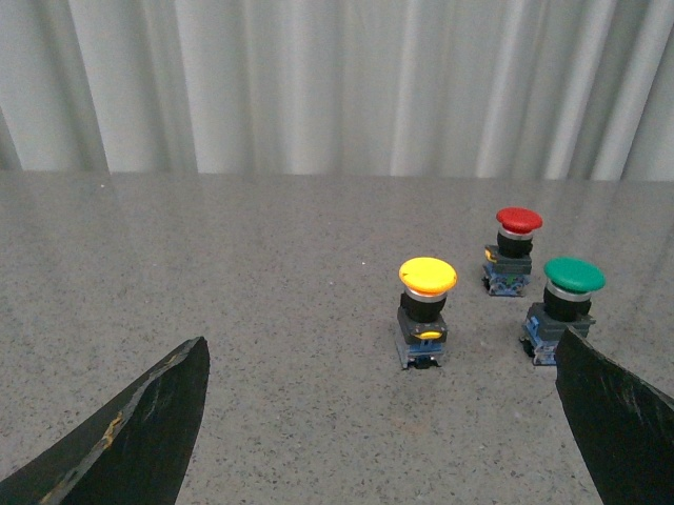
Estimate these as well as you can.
Relative to my gripper, is the green button @ (576,276) on the left or the right? Right
sideways move needed to align with the red button @ (518,220)? No need to be exact. Right: 15 centimetres
If we only count the gripper's forward direction, how far is the yellow cap @ (427,276) from the fingertips? No need to be exact. Approximately 16 centimetres
9 centimetres forward along the gripper axis — would that still leave it short of the green button @ (576,276)? Write 1 for yes and 0 for no. 1
How far to go forward till I'm level with the red button @ (518,220)? No need to be exact. Approximately 25 centimetres
Which way should the end effector shift to line up with the yellow cap @ (427,276), left or right? Right
